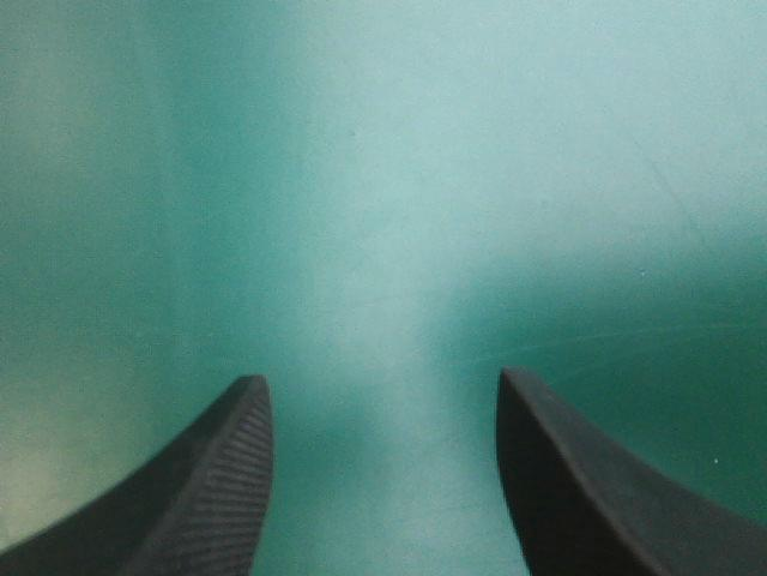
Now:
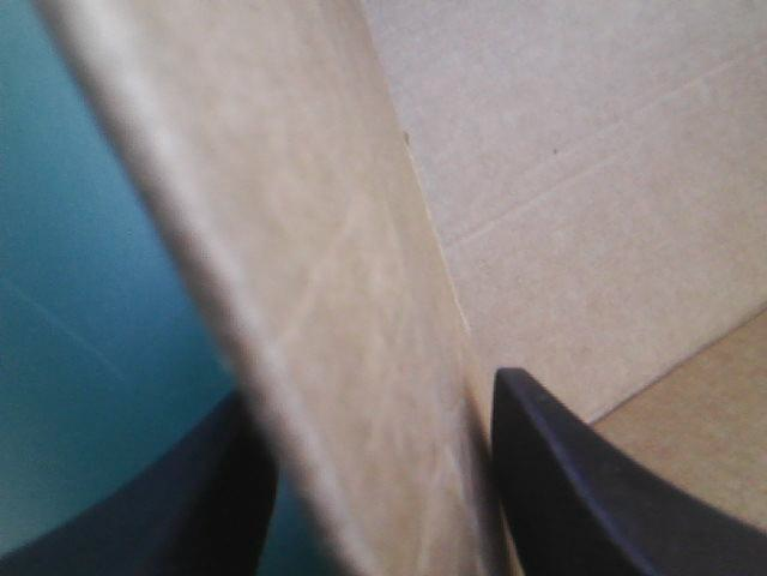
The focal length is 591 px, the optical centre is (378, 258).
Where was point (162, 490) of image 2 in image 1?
on the gripper
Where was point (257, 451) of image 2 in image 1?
on the gripper
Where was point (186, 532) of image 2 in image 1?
on the gripper
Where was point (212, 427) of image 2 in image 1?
on the gripper
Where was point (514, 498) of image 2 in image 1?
on the gripper
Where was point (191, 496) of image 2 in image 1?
on the gripper
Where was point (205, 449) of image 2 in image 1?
on the gripper
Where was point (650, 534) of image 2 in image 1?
on the gripper
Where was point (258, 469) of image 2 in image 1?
on the gripper
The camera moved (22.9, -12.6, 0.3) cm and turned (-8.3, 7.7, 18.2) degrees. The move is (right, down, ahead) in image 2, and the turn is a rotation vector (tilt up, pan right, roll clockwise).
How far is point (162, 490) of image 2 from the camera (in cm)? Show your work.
In image 1: it moves with the camera, so can't triangulate
Depth by eye: about 7.8 cm
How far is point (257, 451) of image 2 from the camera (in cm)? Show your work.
In image 1: it moves with the camera, so can't triangulate
Depth by eye: about 10.3 cm
